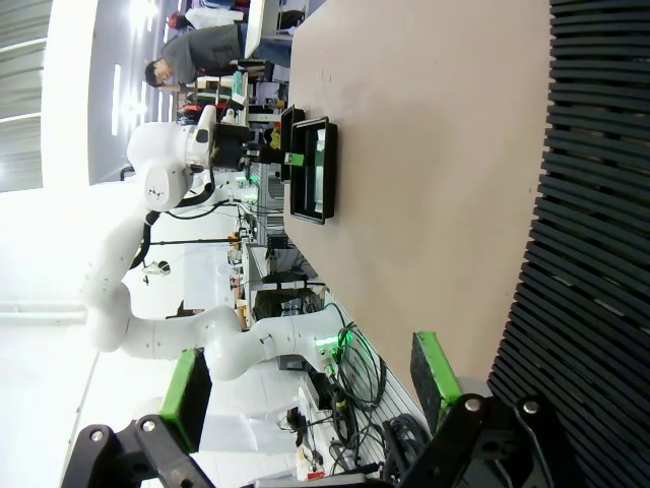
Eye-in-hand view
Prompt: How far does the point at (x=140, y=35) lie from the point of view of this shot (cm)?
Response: 483

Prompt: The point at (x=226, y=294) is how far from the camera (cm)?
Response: 258

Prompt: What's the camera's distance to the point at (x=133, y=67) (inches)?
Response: 191

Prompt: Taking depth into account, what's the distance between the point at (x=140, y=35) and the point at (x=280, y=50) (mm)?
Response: 4392

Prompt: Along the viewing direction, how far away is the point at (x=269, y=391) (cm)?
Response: 351

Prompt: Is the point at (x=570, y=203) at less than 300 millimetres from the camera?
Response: yes

